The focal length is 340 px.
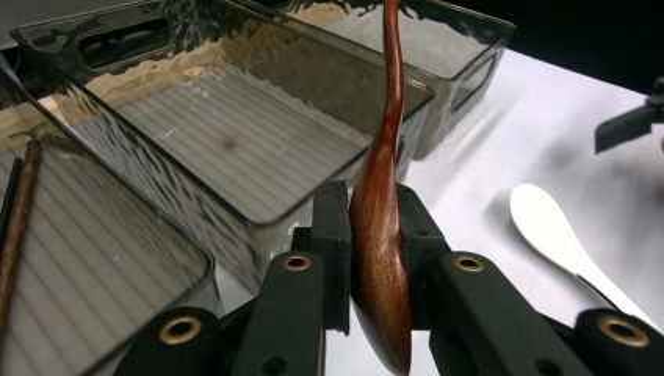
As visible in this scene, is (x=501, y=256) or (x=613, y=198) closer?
(x=501, y=256)

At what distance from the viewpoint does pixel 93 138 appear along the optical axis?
25.0cm

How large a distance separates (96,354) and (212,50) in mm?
297

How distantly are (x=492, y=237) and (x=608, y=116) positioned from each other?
24.7cm

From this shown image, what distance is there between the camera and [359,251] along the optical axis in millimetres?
81

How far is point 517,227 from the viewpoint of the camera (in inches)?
9.04

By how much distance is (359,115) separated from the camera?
0.284 m

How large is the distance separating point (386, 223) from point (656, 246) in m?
0.282

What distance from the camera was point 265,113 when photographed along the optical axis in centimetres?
31.4

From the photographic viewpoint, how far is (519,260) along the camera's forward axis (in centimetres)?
22.9

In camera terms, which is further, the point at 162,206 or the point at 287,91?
the point at 287,91

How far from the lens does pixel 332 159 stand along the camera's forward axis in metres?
0.278

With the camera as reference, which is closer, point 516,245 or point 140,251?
point 140,251

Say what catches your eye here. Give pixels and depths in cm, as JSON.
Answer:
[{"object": "wooden spoon", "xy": [381, 235], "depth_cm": 8.0}]

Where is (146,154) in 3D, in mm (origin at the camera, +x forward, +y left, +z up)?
(180, 99, 18)

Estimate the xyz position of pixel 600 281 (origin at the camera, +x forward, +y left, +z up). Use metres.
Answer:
(0.208, -0.166, -0.058)

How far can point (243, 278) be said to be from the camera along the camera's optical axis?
0.189m

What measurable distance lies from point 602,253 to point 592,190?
0.220ft
